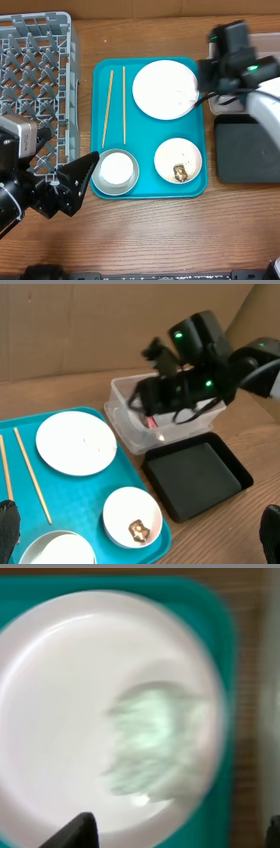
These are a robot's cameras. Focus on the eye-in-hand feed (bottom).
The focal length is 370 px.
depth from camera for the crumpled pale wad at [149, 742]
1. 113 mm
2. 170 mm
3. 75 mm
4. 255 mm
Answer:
4.
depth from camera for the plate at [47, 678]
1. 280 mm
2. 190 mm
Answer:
1.
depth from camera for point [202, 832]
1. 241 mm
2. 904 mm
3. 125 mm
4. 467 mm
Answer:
1.
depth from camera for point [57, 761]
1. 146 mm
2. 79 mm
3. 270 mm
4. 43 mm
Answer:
3.
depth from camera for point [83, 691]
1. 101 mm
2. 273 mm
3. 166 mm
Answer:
2.
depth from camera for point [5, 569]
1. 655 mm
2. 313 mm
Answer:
2.
